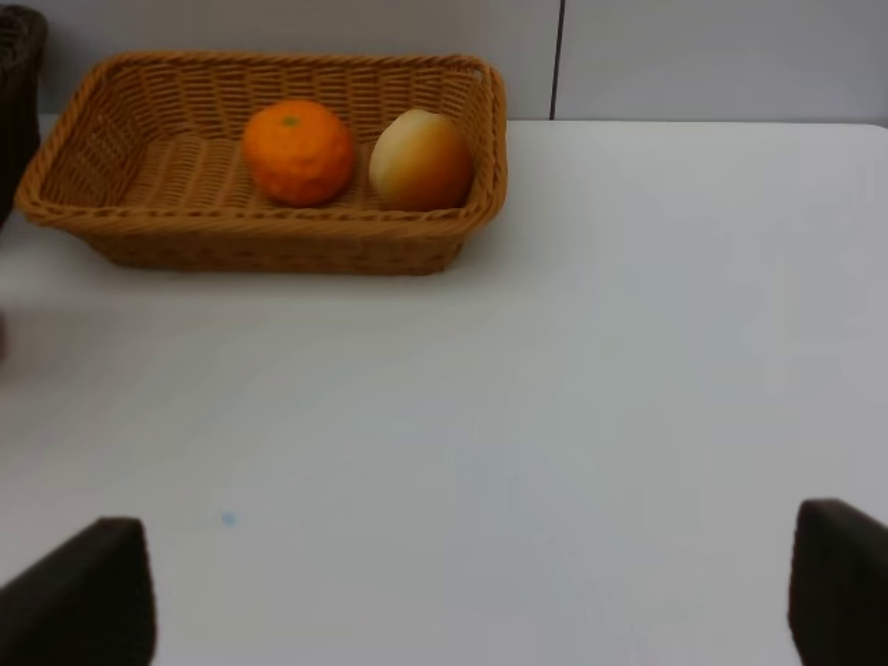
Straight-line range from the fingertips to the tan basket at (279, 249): 17.0 in.
